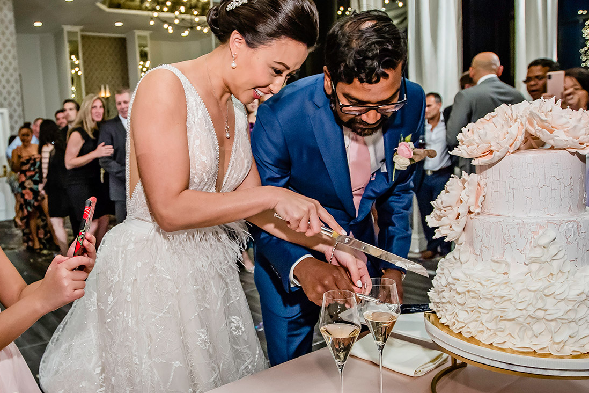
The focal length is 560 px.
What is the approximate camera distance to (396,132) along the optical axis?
2240 millimetres

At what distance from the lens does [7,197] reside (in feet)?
36.3

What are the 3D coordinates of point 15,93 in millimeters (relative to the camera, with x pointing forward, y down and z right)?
(10288, -1914, -5225)

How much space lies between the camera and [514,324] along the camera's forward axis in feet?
4.09

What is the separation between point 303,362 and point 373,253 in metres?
0.37

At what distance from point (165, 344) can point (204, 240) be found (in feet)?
1.30

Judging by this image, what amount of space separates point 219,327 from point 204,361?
0.48 ft

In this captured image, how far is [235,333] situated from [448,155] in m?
4.74

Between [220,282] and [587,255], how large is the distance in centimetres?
119

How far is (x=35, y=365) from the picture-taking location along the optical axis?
11.8ft

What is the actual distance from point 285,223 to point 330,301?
0.74m

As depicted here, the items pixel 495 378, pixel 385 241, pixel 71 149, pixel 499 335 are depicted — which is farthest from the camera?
pixel 71 149

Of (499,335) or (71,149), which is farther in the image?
(71,149)

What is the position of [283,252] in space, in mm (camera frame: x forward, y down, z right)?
(2023, 204, -43)

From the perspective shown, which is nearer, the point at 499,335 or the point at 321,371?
the point at 499,335

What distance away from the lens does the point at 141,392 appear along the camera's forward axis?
6.02ft

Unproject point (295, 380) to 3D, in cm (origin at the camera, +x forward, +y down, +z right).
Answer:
(148, 49, 0)

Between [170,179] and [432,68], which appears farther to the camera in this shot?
[432,68]

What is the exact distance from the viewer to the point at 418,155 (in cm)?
226

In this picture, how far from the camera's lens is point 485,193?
4.85 ft

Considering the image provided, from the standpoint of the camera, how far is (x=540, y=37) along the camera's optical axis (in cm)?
519

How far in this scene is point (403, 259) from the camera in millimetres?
1661

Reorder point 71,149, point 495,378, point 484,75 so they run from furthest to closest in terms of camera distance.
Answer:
1. point 71,149
2. point 484,75
3. point 495,378
